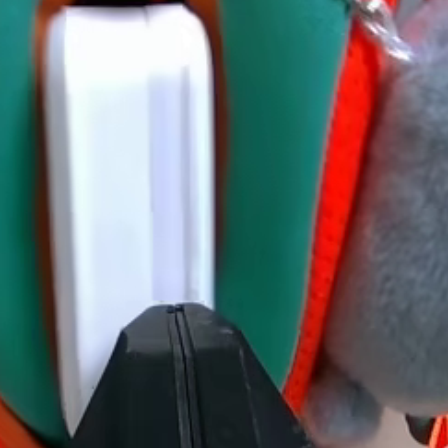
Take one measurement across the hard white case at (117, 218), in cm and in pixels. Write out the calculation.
Real size ≈ 3.1 cm
Edges: (49, 221), (215, 215)
Apparent size = √((215 − 49)² + (221 − 215)²) = 166 px
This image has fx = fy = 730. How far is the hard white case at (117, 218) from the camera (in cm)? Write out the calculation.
Depth = focal length × real size / apparent size = 730 × 3.1 / 166 = 13.6 cm
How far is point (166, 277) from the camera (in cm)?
13.5
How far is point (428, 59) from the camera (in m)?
0.125
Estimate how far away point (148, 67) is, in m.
0.125
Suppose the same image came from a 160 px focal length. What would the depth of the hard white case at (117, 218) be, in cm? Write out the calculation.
Depth = focal length × real size / apparent size = 160 × 3.1 / 166 = 3.0 cm
